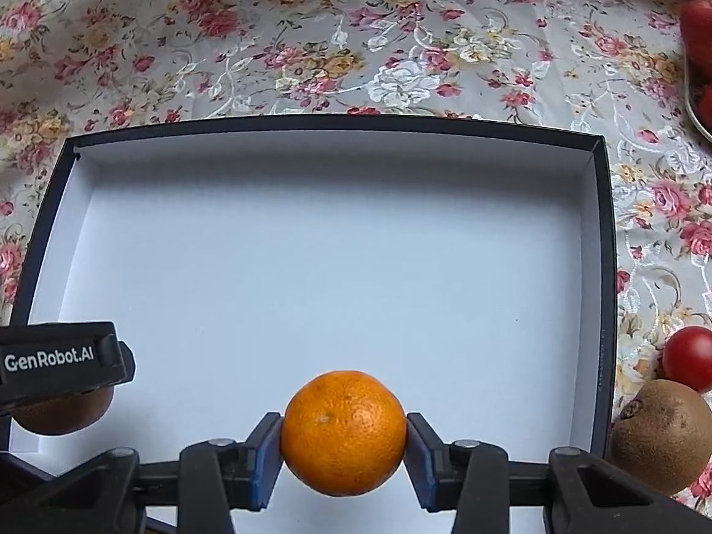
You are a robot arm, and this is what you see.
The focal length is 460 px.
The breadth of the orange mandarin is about 1.3in.
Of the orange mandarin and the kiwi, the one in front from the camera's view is the orange mandarin.
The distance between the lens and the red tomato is 6.6in.
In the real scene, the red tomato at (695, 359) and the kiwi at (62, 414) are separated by 11.0in, point to point.
